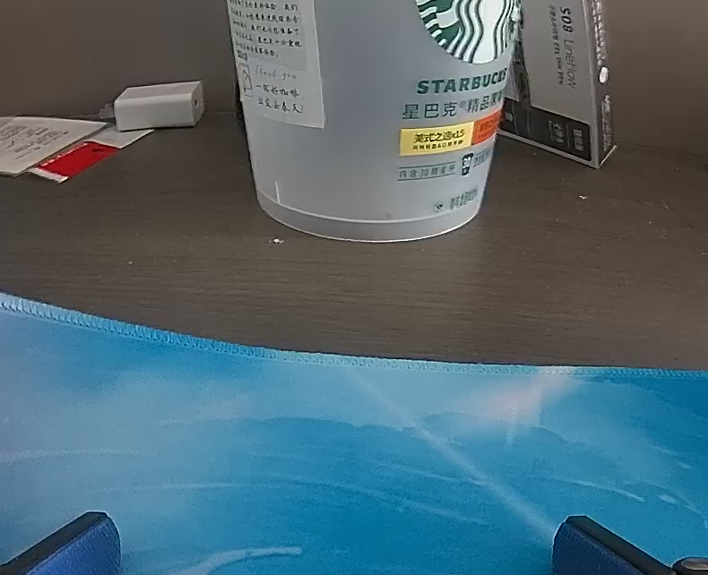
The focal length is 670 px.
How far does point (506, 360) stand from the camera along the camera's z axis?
0.723 ft

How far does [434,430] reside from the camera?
0.618ft

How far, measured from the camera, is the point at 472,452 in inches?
7.10

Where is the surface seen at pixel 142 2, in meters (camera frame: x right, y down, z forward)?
(-0.143, -0.201, 0.418)

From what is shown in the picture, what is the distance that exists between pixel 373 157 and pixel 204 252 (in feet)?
0.27

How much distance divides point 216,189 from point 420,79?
135 mm

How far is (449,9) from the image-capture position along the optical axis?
0.23 metres

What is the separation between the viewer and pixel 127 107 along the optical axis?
0.41m

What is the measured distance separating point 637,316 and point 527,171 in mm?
145

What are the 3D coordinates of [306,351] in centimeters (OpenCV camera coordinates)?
(-1.6, 2.1, 22.4)

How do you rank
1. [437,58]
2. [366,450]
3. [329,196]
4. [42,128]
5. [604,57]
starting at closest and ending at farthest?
[366,450] → [437,58] → [329,196] → [604,57] → [42,128]

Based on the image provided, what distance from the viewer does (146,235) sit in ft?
0.97

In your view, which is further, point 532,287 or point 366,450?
point 532,287

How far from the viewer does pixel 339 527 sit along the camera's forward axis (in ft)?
0.52

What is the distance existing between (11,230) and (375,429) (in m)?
0.22

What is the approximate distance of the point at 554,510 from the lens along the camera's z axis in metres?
0.16

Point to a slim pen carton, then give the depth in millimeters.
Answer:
(574, 39), 322 millimeters

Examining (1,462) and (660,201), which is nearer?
(1,462)
